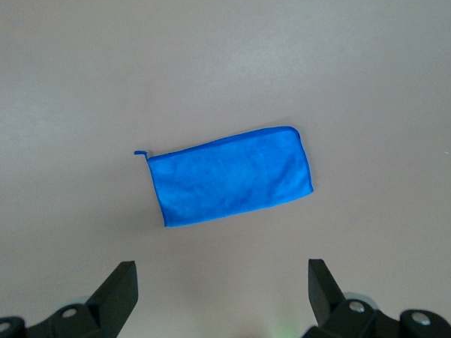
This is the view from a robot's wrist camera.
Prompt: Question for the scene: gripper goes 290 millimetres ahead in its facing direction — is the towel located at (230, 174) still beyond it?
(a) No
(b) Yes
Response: (b) Yes

